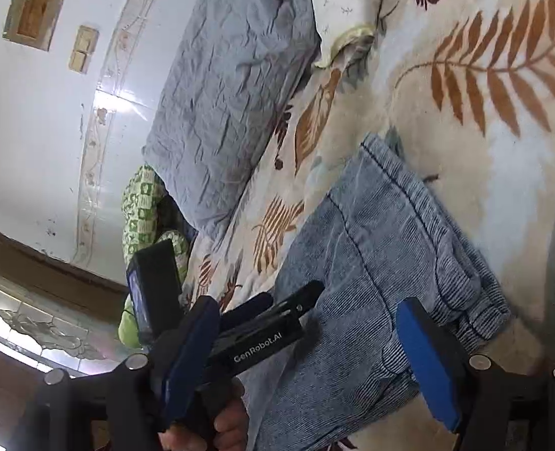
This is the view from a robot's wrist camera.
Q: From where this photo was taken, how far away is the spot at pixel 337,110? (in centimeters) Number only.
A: 31.3
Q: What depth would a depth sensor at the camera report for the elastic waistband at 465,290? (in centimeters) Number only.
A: 10.6
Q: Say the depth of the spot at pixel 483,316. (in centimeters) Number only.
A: 11.0
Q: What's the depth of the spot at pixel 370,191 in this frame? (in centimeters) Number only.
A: 20.6
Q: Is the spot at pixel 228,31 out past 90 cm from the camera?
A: no
